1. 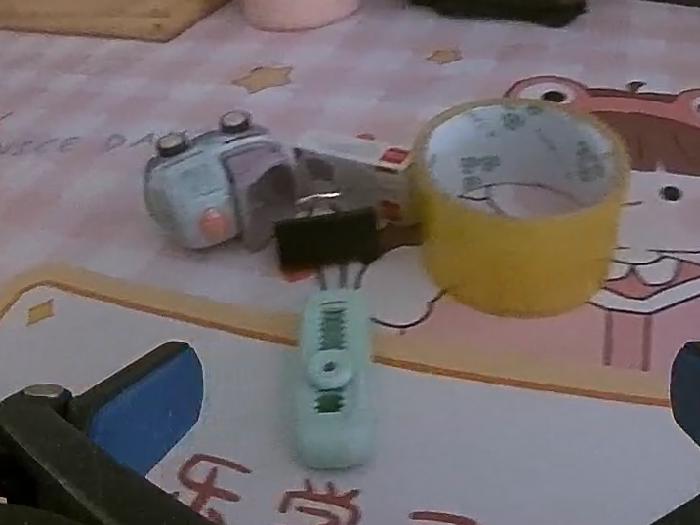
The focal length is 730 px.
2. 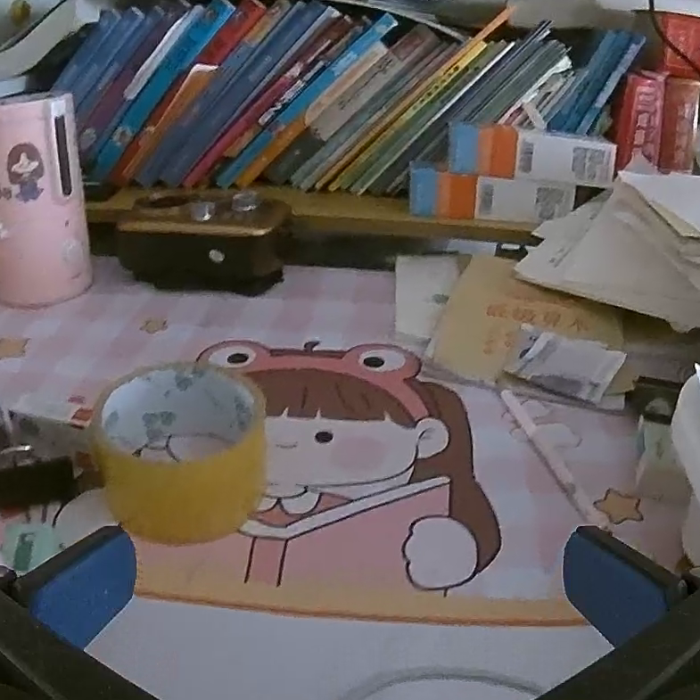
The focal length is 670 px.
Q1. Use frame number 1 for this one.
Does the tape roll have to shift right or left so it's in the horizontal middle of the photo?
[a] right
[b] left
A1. b

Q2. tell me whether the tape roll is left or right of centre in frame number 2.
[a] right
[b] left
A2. b

